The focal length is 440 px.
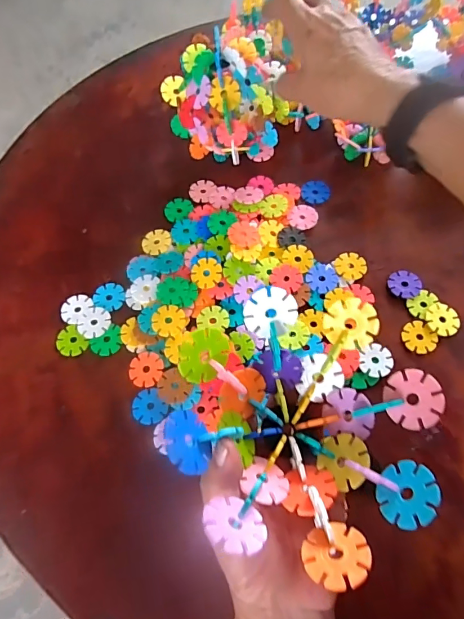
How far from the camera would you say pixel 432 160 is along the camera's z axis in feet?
0.946

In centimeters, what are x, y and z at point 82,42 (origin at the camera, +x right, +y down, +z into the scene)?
(-48.3, -86.6, 144.2)

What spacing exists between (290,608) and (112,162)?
1.556ft

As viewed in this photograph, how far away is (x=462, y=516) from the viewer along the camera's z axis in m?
0.328

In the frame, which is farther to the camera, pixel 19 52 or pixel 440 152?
pixel 19 52

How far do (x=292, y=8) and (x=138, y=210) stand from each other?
25.0cm

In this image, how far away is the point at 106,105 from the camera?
56.9 cm

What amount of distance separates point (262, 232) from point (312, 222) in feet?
0.191

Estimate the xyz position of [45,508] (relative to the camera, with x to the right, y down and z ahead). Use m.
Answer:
(-0.149, 0.159, 0.355)

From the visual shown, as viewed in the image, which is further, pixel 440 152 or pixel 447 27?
pixel 447 27

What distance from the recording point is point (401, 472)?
22.8 centimetres

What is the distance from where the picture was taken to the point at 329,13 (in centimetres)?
31.3

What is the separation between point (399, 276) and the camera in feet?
1.413

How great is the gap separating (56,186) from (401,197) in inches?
15.35

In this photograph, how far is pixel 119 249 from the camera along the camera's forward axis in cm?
47.0

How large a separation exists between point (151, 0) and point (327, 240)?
149.6 cm

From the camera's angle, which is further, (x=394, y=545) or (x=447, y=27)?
(x=447, y=27)

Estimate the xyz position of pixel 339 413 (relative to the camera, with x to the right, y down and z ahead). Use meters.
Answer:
(0.066, 0.064, 0.266)

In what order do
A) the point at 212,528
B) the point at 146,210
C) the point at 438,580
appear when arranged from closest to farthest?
the point at 212,528
the point at 438,580
the point at 146,210

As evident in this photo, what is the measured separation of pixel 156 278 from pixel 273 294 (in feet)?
0.713

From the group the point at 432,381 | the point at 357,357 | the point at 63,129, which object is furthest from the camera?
the point at 63,129

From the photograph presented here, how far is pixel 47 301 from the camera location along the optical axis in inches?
17.56

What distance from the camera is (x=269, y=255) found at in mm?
447
